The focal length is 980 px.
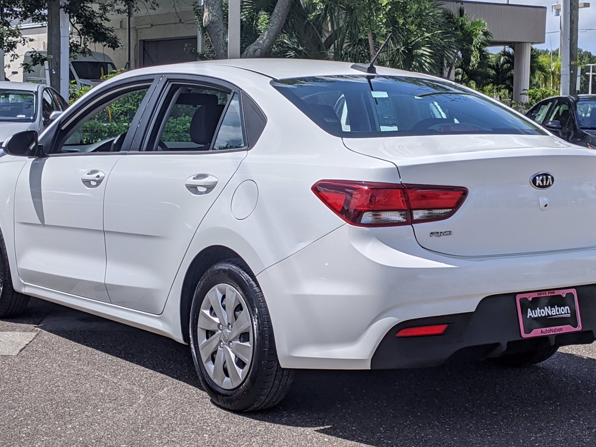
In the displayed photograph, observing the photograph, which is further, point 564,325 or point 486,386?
point 486,386

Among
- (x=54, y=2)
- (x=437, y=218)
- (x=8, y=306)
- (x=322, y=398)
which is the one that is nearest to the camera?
(x=437, y=218)

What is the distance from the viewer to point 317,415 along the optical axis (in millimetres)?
4414

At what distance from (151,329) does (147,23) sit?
31.9 metres

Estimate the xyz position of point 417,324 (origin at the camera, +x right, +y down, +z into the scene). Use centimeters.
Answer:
(47, 40, 388)

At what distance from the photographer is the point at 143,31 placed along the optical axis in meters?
35.9

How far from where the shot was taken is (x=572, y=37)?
22.0 m

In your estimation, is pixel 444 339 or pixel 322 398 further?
pixel 322 398

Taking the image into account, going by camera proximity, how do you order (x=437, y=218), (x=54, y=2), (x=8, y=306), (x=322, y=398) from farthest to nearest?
(x=54, y=2)
(x=8, y=306)
(x=322, y=398)
(x=437, y=218)

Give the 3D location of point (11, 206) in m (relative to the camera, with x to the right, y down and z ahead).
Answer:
(-1.77, -0.11, 6.02)

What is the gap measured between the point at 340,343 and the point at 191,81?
5.81 feet

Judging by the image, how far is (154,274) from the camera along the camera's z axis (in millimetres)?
4838

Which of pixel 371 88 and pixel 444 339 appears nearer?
pixel 444 339

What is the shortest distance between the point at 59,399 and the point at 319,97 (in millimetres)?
1883

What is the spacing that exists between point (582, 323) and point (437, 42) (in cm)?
2025

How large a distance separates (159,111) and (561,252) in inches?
85.6

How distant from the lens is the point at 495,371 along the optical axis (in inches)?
205

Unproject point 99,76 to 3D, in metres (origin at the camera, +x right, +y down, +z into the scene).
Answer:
(-6.61, -4.90, 32.54)

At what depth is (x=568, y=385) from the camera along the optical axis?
493cm

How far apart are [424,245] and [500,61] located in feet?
156

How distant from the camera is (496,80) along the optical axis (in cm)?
4947

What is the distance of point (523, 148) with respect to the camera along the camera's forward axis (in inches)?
165

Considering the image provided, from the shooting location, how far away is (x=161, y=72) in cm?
520
